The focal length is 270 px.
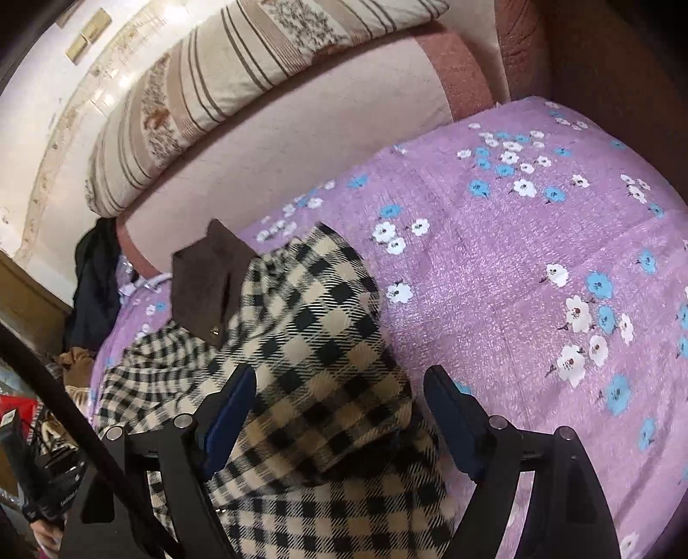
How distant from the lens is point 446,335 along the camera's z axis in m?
0.178

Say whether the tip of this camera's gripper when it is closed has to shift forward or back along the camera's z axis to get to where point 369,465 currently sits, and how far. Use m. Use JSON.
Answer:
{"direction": "forward", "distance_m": 0.021}

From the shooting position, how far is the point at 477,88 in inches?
11.13

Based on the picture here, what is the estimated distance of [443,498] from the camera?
0.109 meters

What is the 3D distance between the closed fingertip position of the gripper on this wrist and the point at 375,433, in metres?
0.052

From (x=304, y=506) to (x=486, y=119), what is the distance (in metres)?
0.506

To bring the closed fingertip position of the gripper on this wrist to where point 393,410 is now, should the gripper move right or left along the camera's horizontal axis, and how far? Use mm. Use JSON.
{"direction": "right", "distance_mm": 31}

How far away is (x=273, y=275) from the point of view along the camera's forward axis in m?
0.269

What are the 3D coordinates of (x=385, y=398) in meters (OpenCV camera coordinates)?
(0.028, 0.062, 0.150)

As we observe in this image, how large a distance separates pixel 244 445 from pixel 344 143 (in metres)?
0.389

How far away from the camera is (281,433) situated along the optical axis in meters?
0.150

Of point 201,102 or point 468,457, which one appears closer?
point 468,457

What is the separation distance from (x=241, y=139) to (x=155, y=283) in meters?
0.379

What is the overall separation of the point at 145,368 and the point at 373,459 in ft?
1.078

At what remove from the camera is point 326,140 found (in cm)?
34.3

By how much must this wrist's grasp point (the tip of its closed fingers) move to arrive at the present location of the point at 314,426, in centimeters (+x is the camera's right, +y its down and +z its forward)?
(-1.6, 4.5, 2.1)

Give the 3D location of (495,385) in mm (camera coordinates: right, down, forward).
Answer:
(102, 58, 144)

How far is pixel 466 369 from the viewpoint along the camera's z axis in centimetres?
15.9

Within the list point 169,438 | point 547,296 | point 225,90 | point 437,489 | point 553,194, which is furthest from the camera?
point 225,90

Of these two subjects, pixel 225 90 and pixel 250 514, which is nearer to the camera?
pixel 250 514

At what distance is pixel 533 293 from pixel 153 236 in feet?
1.949

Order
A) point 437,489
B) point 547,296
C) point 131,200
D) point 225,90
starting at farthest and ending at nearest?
1. point 131,200
2. point 225,90
3. point 547,296
4. point 437,489

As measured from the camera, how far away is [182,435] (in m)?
0.063

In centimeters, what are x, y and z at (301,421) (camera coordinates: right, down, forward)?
(-2.4, 7.8, 15.1)

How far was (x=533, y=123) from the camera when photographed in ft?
0.779

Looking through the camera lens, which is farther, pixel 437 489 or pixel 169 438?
pixel 437 489

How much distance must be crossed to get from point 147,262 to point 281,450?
1.732 feet
